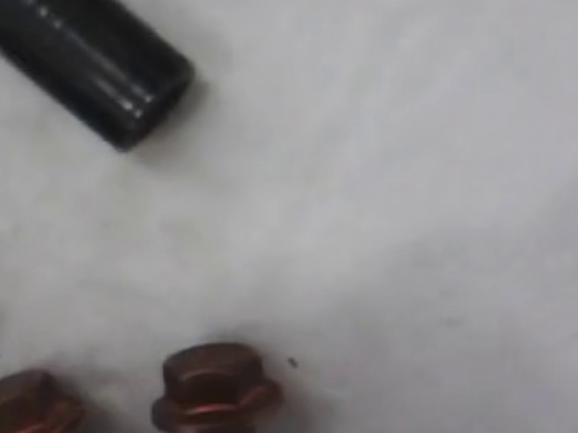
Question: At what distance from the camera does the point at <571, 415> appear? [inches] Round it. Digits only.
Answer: 5

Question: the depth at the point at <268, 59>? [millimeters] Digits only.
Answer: 128

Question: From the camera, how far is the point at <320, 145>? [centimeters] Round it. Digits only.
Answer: 13

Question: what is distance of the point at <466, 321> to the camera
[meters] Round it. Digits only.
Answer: 0.13

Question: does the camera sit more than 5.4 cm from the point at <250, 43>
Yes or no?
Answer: yes

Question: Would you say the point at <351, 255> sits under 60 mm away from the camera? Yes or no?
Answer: no

